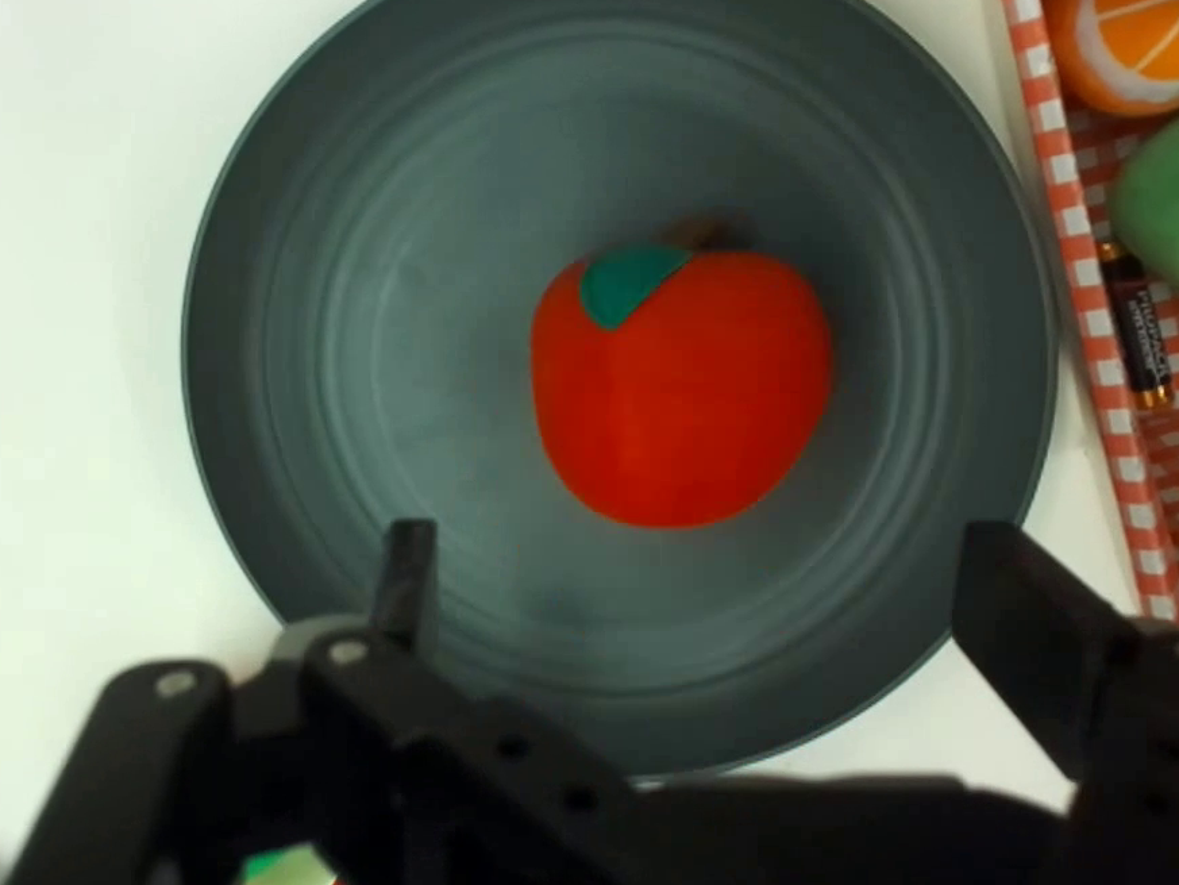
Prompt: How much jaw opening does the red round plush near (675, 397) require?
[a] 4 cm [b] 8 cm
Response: b

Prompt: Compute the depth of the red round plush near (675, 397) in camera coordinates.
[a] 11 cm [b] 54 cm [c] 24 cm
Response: c

